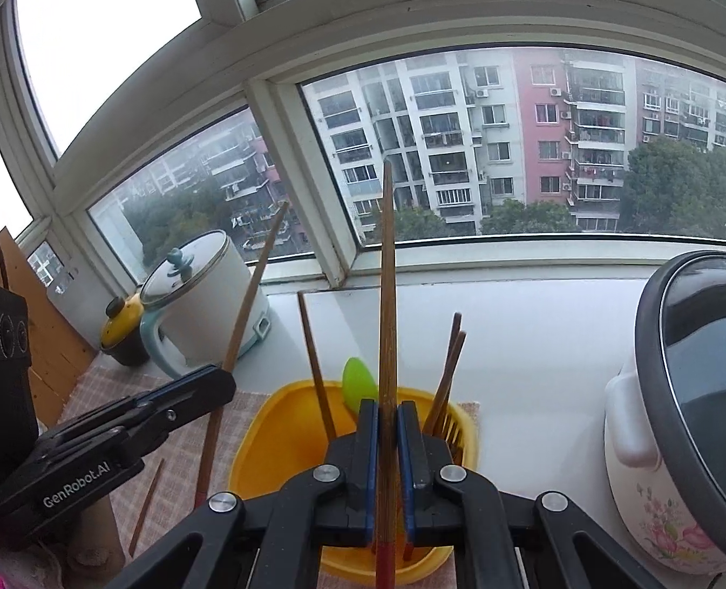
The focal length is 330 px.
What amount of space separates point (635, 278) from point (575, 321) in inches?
5.65

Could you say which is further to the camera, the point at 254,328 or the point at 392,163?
the point at 254,328

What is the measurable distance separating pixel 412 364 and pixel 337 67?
0.368 metres

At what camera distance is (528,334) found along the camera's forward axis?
35.7 cm

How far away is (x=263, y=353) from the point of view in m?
0.470

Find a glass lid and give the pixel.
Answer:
[714,432]

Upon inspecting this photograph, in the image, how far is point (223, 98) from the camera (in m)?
0.355

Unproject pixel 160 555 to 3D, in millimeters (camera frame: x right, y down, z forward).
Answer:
(-43, 52, 43)

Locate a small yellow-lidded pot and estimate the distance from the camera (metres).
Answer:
(122, 330), 0.515 metres

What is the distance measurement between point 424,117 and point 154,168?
1.640 ft

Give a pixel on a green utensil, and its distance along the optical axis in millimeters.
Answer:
(360,384), 197 millimeters

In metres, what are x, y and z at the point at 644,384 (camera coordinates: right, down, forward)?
(0.162, 0.049, 0.136)

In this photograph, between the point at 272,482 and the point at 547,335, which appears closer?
the point at 272,482

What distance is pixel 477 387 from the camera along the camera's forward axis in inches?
12.96

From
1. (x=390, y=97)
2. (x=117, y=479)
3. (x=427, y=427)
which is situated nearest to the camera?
(x=117, y=479)

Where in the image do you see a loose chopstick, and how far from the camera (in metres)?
(146,505), 0.311 metres

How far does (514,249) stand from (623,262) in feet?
0.567

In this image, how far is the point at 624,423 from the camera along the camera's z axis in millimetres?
141

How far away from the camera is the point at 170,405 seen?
0.409ft

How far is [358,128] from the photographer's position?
0.407 metres

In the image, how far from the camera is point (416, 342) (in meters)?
0.401
